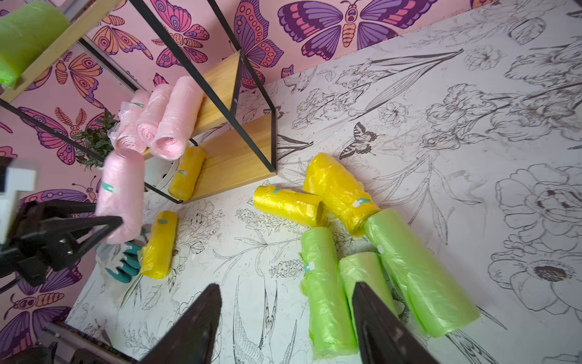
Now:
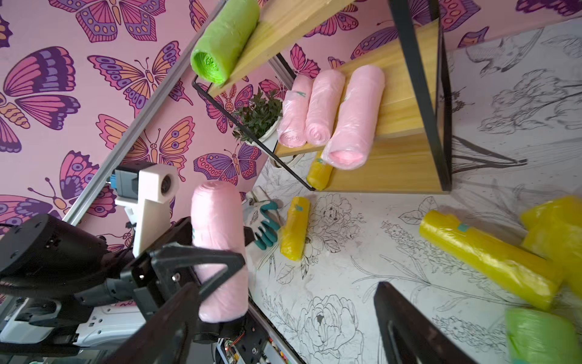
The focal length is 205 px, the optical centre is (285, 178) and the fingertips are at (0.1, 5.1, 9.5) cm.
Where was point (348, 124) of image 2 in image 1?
[165, 118]
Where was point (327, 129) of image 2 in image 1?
[156, 128]
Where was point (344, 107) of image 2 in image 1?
[166, 108]
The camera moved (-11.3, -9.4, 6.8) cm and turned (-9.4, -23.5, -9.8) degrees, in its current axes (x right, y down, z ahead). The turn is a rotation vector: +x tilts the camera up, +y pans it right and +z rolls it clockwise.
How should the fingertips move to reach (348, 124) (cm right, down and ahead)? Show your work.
Match in image 1: (165, 118)
Lens distortion: small
With the camera's turn undone = (165, 118) rotated by (9.4, 23.5, 9.8) degrees = (269, 78)
Disparity in x = 269 - 348 = -79 px
Pixels from centre = 269 - 285 = -16 px
Depth = (focal length * move right - pixels from centre * move ahead) / disparity = (205 * (-11.3) - (-16) * 6.8) / (-79) = (-2316.5 - (-108.8)) / (-79) = -2207.7 / (-79) = 27.9 cm
Right of the camera ~ 8.5 cm
Down from the camera ~ -6.8 cm
From the fingertips = (right, down, depth) - fingertips = (8.5, -6.8, 27.9) - (0.1, 5.1, 9.5) = (8.4, -11.9, 18.4) cm
Between the fingers? no
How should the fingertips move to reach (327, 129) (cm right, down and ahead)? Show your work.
Match in image 1: (156, 128)
Lens distortion: small
With the camera's turn undone = (156, 128) rotated by (9.4, 23.5, 9.8) degrees = (261, 87)
Disparity in x = 261 - 327 = -66 px
Pixels from centre = 261 - 285 = -24 px
Depth = (focal length * move right - pixels from centre * move ahead) / disparity = (205 * (-11.3) - (-24) * 6.8) / (-66) = (-2316.5 - (-163.2)) / (-66) = -2153.3 / (-66) = 32.6 cm
Right of the camera ~ 6.6 cm
Down from the camera ~ -7.3 cm
From the fingertips = (right, down, depth) - fingertips = (6.6, -7.3, 32.6) - (0.1, 5.1, 9.5) = (6.5, -12.4, 23.1) cm
Between the fingers? no
